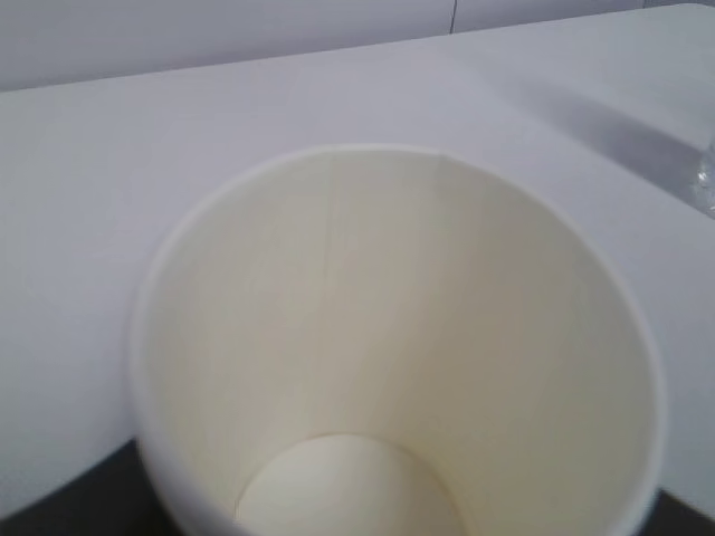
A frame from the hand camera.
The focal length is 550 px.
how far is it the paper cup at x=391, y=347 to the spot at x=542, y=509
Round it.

~2 inches

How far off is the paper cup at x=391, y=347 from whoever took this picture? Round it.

Its depth is about 5 inches.

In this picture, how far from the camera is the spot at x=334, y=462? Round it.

The camera is 6 inches from the spot at x=334, y=462.

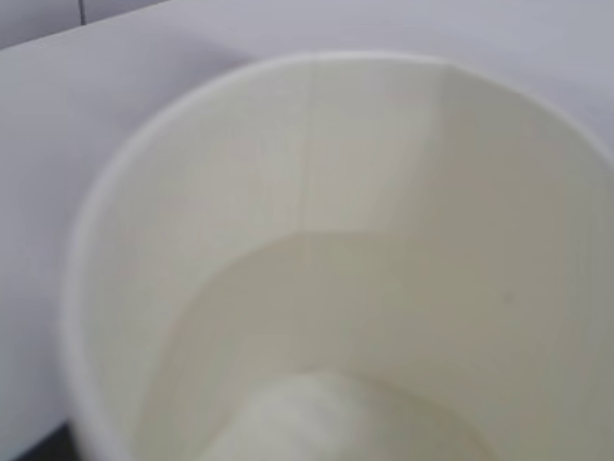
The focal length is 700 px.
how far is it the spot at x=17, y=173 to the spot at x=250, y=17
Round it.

~8 inches

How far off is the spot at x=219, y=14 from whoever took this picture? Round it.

Its depth is about 17 inches.

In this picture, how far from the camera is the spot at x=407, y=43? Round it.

The camera is 17 inches from the spot at x=407, y=43.

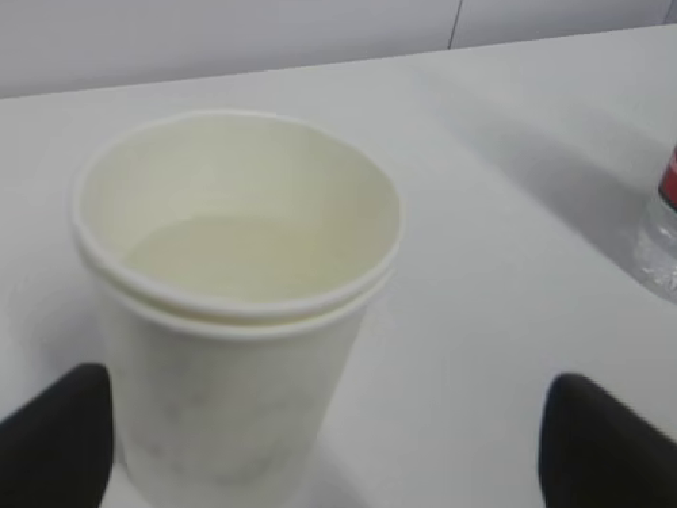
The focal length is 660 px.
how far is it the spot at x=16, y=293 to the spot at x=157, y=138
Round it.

~4 inches

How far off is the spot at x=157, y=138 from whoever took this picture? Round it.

Its depth is about 6 inches.

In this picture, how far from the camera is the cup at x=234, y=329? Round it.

The camera is 5 inches from the cup at x=234, y=329.

